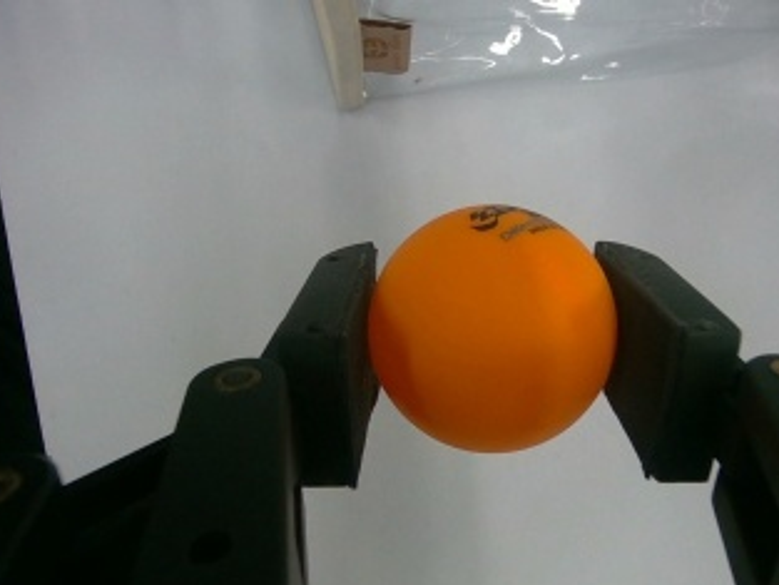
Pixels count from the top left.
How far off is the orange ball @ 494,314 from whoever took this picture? 8.5 cm
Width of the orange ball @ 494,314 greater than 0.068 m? no
